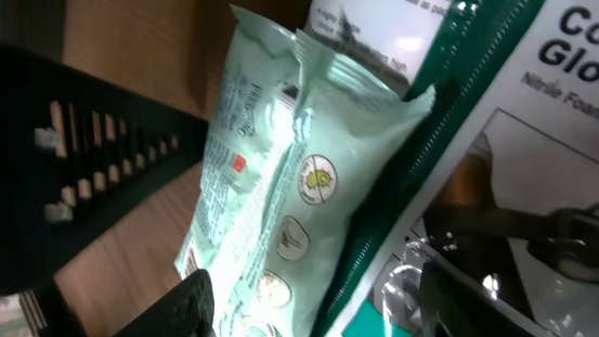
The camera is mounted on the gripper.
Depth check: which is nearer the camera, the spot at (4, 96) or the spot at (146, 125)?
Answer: The spot at (4, 96) is closer to the camera.
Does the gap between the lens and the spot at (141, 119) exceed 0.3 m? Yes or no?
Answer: No.
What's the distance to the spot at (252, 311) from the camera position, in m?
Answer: Depth: 0.121 m.
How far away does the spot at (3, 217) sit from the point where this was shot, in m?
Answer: Somewhere near 0.088 m.
